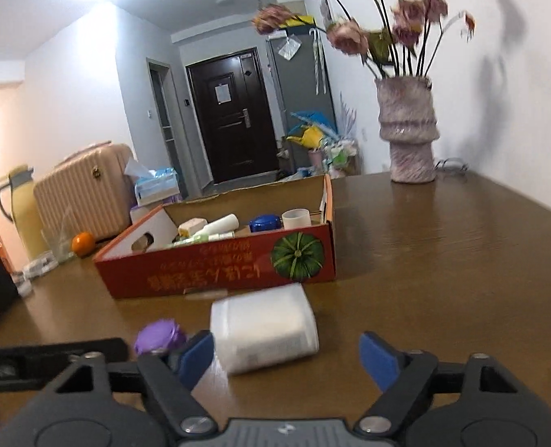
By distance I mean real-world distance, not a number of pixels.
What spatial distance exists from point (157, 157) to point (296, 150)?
1.571 m

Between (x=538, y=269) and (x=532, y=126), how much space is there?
33.0 centimetres

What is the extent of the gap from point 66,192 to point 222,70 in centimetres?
448.4

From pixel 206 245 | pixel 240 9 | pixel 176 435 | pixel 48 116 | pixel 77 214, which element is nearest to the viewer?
pixel 176 435

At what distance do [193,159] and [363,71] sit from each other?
331.7cm

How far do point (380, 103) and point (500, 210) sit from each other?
0.339 meters

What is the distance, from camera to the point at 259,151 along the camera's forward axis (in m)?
4.889

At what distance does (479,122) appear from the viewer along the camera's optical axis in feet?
1.919

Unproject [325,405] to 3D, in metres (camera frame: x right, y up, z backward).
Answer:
(0.035, -0.126, -0.182)

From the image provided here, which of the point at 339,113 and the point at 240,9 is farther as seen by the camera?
the point at 240,9

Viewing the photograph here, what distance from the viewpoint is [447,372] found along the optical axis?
0.072 m

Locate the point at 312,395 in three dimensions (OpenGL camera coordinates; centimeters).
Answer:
(2.6, -12.4, -19.4)

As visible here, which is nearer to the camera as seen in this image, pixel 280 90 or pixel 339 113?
pixel 339 113

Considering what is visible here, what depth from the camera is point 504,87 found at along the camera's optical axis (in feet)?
1.468

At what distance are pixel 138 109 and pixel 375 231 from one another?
3.215 meters

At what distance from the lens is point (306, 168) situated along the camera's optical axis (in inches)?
124.72

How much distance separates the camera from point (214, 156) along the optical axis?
492.9 centimetres

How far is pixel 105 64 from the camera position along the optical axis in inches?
94.66

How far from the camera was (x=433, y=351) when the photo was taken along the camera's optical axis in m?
0.203

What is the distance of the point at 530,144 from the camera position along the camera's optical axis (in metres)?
0.413

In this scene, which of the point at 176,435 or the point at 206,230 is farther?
the point at 206,230

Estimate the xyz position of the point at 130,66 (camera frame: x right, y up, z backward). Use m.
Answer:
(-1.569, 1.758, -2.715)

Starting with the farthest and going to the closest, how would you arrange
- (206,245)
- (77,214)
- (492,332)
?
(77,214) → (206,245) → (492,332)
